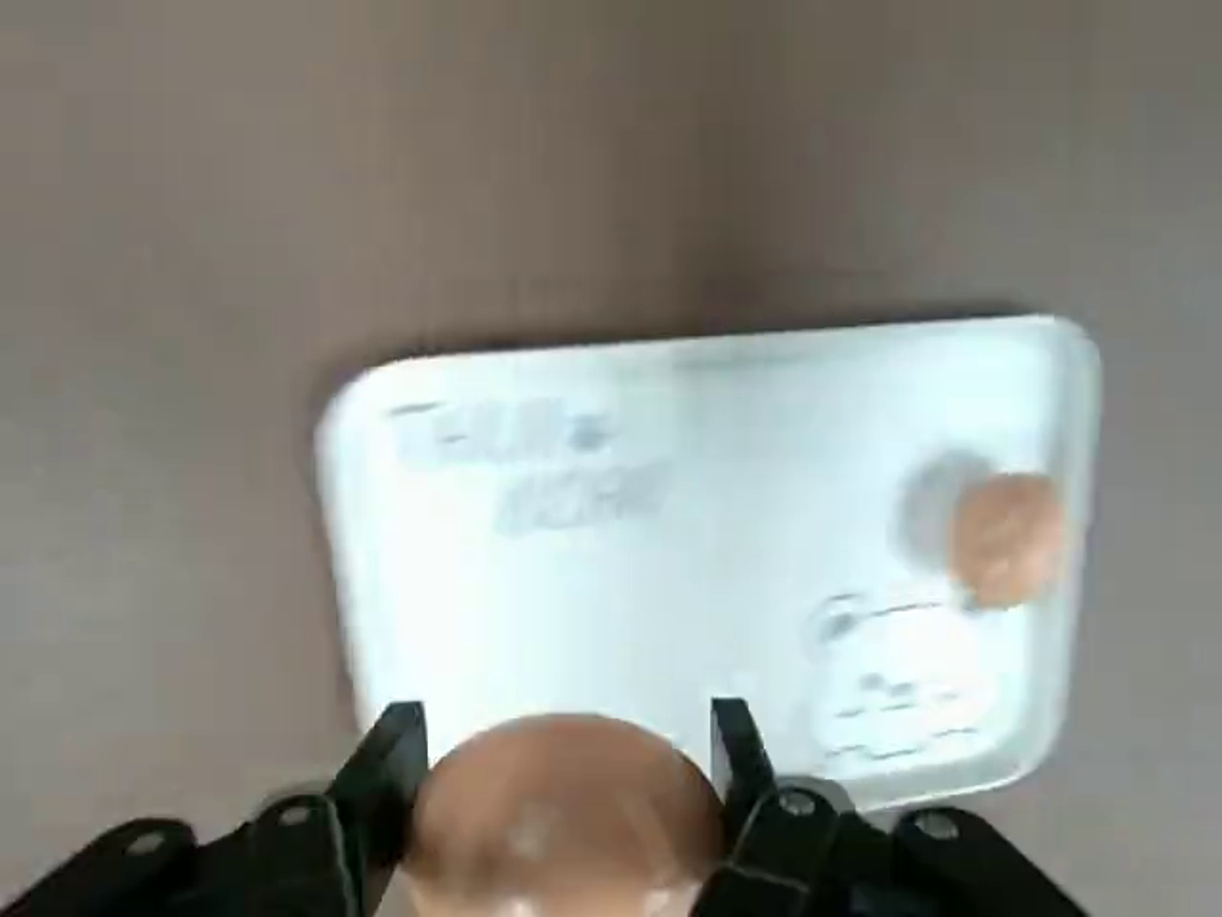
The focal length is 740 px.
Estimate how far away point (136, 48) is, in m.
0.228
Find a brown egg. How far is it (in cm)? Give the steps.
Pixel: (1007, 533)
Edges: (1007, 474), (1007, 606)
Size in pixels = 606 - 474 = 132 px
Real size ~ 5.5 cm
Depth = focal length * real size / size in pixels = 740 * 5.5 / 132 = 30.8 cm
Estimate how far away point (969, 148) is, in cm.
28.2
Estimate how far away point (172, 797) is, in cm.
28.9
